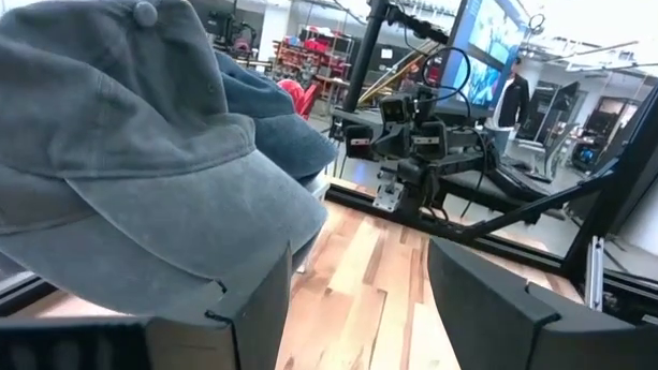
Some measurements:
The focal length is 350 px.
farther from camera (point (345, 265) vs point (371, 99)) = Point (371, 99).
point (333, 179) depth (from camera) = 877 millimetres.
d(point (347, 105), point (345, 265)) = 707 millimetres.
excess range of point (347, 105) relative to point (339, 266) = 594 millimetres.
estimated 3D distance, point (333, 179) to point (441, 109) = 350 millimetres.
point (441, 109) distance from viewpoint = 931 millimetres.
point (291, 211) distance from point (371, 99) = 1028 millimetres.
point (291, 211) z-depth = 233 millimetres.
